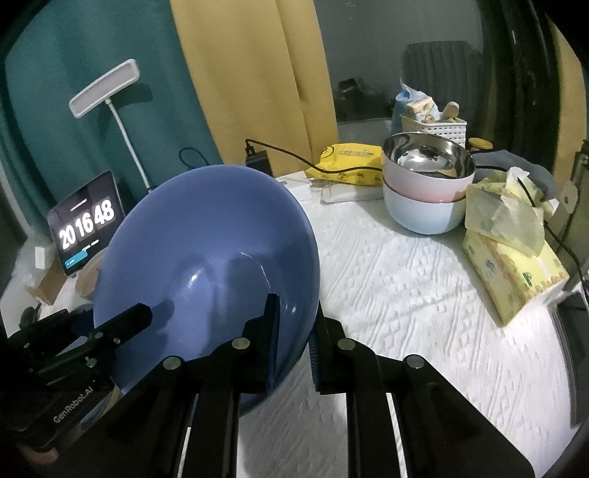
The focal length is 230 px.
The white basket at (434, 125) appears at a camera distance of 264 mm.
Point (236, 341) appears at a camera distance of 79 mm.
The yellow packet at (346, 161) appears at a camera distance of 336 mm.
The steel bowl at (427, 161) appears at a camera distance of 238 mm.
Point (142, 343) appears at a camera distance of 137 mm.
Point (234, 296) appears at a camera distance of 185 mm.
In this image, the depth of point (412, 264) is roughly 229 mm.
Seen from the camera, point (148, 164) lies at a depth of 374 mm.
